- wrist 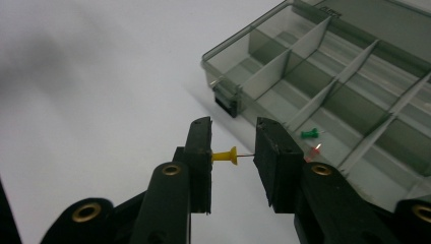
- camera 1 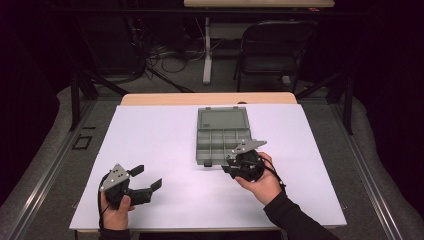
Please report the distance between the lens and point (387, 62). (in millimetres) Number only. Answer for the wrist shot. 205
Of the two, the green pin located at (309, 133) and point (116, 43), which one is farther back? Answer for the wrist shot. point (116, 43)
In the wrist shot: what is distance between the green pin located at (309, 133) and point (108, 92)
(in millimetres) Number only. 211
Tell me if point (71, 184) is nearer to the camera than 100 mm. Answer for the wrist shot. no
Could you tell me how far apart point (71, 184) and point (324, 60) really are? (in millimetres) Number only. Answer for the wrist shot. 279
